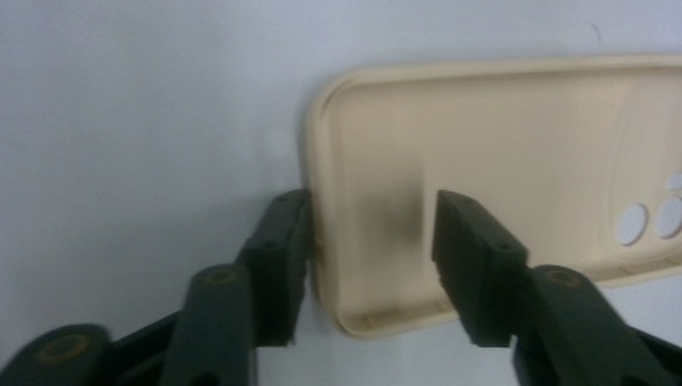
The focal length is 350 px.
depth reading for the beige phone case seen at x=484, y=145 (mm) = 119
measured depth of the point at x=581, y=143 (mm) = 129
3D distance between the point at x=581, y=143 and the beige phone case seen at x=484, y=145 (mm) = 42
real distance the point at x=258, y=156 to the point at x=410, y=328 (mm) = 80
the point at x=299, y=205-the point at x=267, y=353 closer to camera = point at x=299, y=205
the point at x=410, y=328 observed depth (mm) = 124
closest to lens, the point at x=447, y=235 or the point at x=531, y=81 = point at x=447, y=235
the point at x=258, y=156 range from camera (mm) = 102
